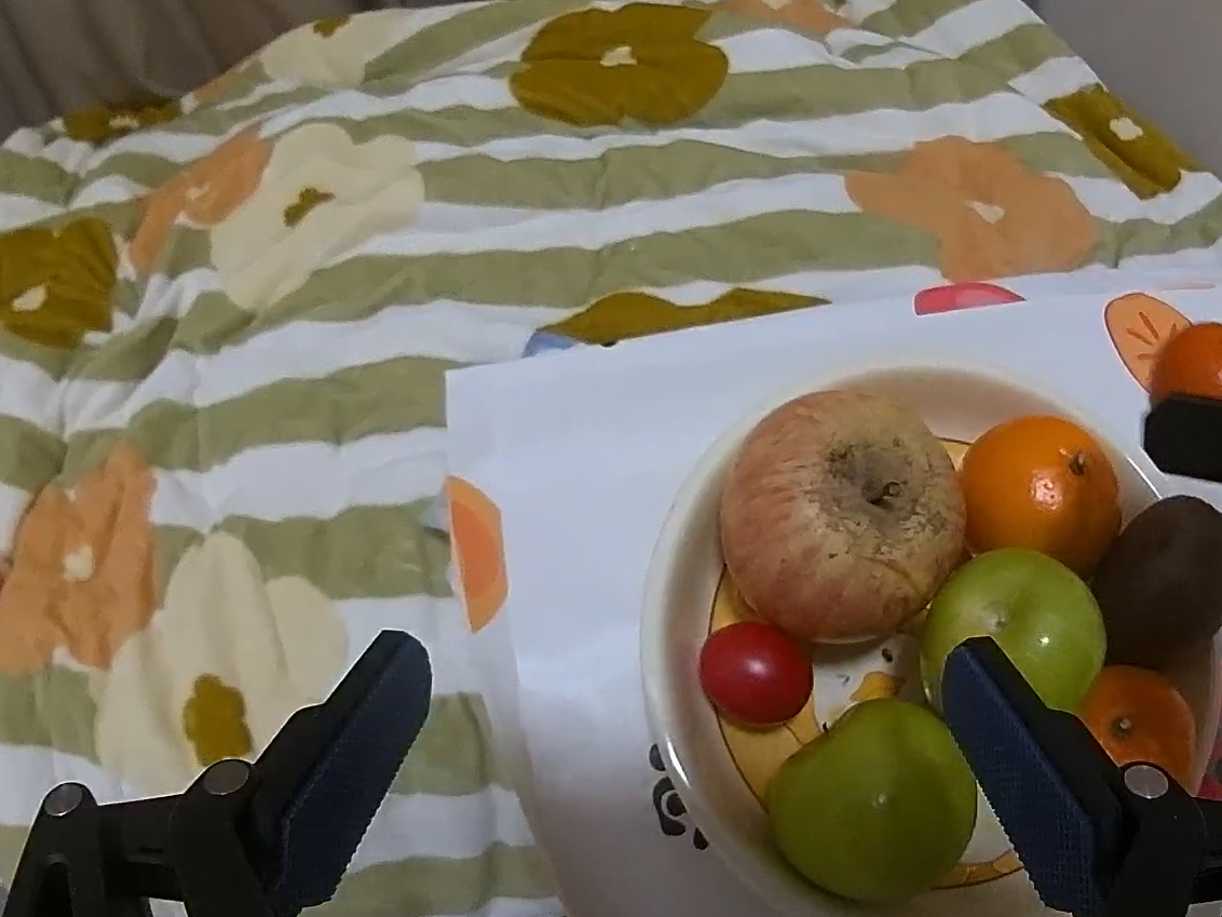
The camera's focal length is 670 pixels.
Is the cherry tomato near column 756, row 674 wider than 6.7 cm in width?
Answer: no
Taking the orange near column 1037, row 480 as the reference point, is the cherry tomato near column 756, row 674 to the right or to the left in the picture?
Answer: left
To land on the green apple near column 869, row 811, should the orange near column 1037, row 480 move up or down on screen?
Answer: down
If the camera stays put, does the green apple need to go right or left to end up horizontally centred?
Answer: left
